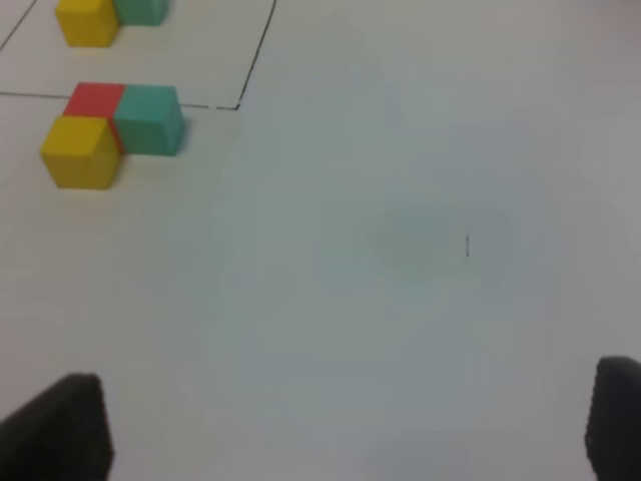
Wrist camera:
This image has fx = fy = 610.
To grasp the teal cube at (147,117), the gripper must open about six centimetres.
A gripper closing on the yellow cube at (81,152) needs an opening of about six centimetres.
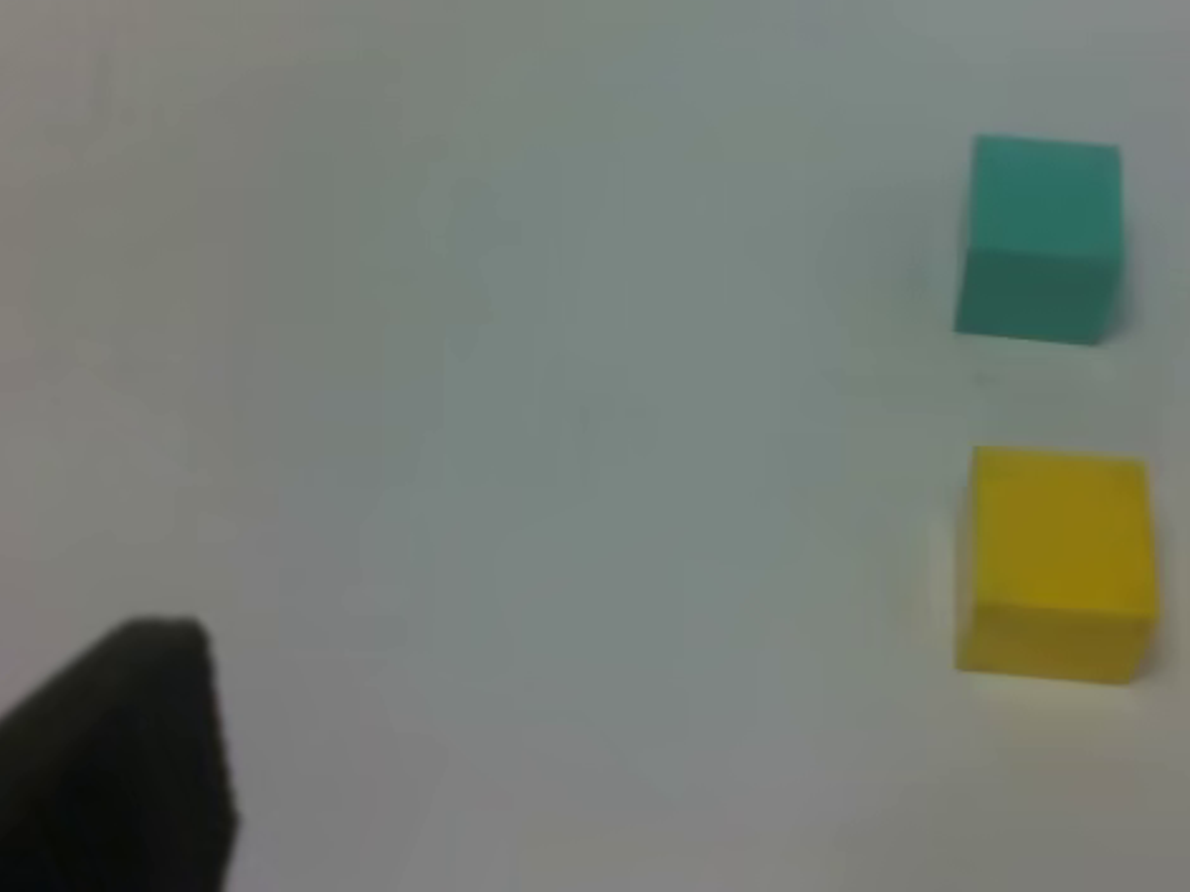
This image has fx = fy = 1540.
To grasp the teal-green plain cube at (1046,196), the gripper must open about four centimetres.
